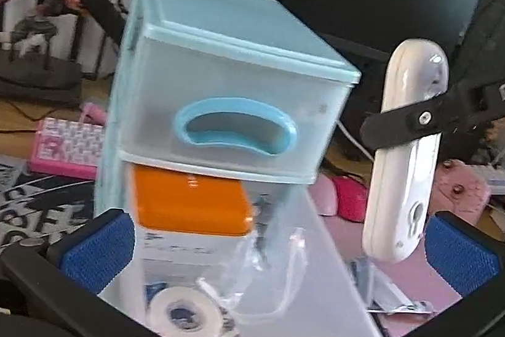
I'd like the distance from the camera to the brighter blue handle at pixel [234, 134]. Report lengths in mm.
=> 335 mm
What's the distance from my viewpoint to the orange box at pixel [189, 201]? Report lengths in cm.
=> 31.4 cm
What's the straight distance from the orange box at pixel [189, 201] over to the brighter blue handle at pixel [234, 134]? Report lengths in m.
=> 0.058 m
